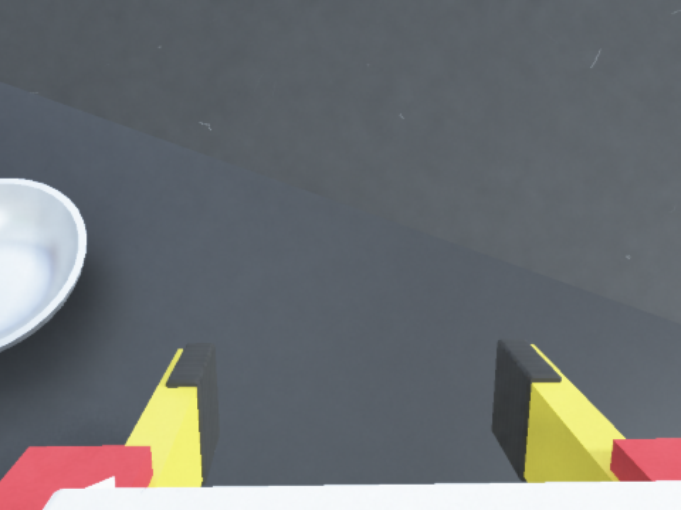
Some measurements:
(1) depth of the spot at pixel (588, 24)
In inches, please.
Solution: I'd say 14.6 inches.
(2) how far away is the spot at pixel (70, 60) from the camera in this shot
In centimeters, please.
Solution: The spot at pixel (70, 60) sits about 33.9 centimeters away.
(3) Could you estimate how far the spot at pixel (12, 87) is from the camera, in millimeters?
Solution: Somewhere near 322 millimeters.
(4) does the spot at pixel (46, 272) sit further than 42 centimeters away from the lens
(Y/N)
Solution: N
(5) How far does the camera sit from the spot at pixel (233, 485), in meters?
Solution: Somewhere near 0.202 meters.
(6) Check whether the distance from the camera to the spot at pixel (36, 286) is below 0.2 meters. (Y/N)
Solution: N
